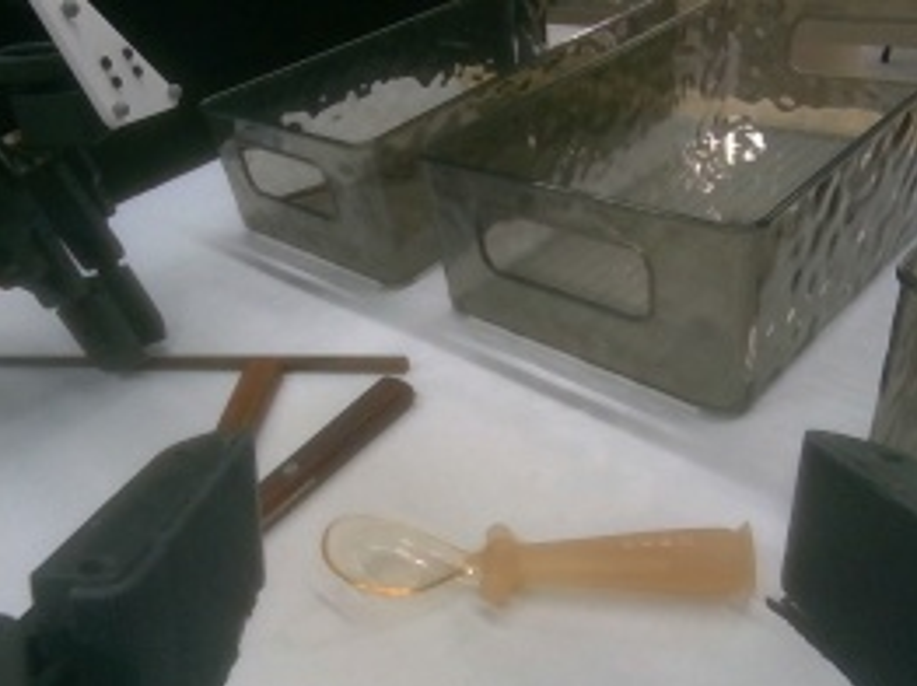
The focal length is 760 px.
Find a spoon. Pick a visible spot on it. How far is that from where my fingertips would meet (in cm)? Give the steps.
Where the fingertips would meet: at (513, 479), depth ≈ 11.2 cm
Spoon: at (397, 561), depth ≈ 25.3 cm
Ahead = object depth - fingertip depth = 25.3 - 11.2 = 14.1 cm
Right of the fingertips ≈ -2.7 cm
Down from the fingertips ≈ 3.8 cm
Total distance = sqrt(ahead^2 + right^2 + down^2) = sqrt(14.1^2 + (-2.7)^2 + 3.8^2) = 14.9 cm
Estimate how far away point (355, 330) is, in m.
0.365
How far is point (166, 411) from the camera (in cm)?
34.2
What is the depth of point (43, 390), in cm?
37.2
